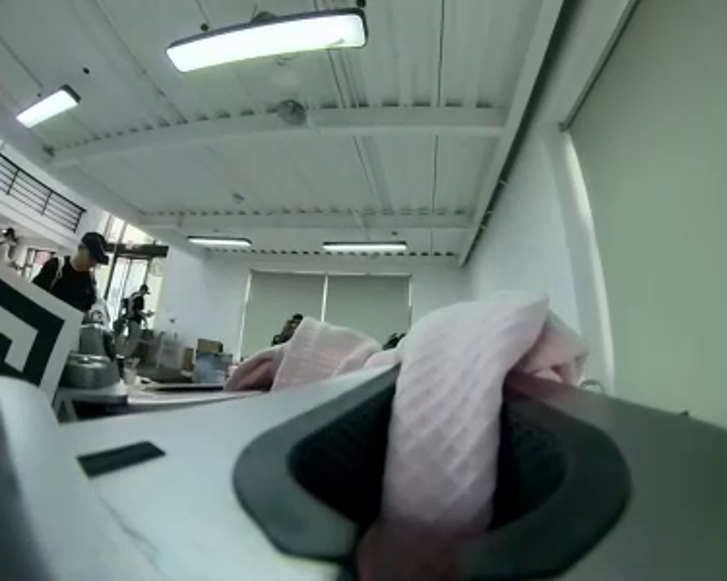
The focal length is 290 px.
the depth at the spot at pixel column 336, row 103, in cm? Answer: 199.9
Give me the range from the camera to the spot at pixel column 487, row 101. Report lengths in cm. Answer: 173.6
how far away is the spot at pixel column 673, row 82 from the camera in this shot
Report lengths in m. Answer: 0.507
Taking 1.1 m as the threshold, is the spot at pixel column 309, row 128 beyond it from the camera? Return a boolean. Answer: true
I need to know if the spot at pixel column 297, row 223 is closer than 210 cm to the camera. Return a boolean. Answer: false
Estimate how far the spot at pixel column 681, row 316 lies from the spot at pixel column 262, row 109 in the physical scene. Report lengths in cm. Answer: 296.4
